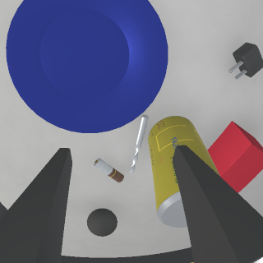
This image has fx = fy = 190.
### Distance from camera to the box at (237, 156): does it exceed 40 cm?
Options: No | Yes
No

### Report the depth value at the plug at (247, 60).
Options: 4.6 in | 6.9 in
6.9 in

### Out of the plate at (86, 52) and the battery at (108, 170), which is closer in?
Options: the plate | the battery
the plate

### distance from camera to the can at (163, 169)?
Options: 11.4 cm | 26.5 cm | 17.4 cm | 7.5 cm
17.4 cm

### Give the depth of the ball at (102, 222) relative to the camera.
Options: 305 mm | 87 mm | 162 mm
305 mm

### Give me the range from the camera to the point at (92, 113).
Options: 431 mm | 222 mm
222 mm

